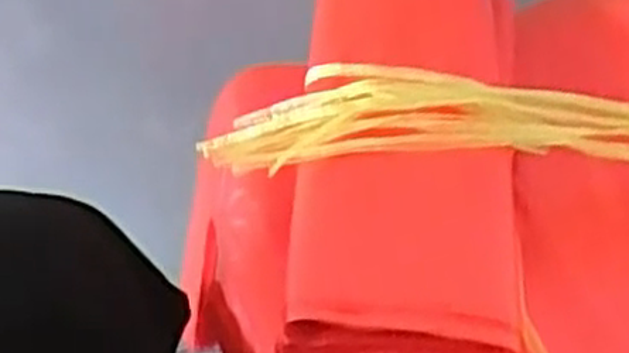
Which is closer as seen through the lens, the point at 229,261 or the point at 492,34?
the point at 229,261

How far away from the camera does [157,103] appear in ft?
4.009

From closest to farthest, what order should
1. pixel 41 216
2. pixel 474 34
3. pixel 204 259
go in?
1. pixel 41 216
2. pixel 204 259
3. pixel 474 34

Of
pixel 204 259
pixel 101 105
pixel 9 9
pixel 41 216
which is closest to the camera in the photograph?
pixel 41 216

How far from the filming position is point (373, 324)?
1.613 feet

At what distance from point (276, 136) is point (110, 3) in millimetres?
571

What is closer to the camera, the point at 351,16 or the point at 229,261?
the point at 229,261

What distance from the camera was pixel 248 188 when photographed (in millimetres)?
647

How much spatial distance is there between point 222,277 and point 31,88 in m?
0.699

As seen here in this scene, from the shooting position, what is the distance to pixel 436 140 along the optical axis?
1.895 ft

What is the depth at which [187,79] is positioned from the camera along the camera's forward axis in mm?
1186

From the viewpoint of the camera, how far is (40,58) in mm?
1184

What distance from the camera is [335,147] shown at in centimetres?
57.0

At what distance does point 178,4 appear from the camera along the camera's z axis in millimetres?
1075

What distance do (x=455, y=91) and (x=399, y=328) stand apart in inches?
6.43

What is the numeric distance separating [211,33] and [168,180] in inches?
10.96

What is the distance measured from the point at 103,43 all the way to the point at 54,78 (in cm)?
10.3

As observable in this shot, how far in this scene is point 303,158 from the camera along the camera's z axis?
0.567m

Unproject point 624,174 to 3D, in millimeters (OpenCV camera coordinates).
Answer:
(189, -1, 627)

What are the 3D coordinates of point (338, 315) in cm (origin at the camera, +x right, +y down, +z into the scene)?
(1.1, 6.6, 49.1)

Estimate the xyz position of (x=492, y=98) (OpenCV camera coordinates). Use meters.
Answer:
(0.104, -0.046, 0.597)

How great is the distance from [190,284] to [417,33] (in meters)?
0.251

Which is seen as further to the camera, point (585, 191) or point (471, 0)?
point (471, 0)
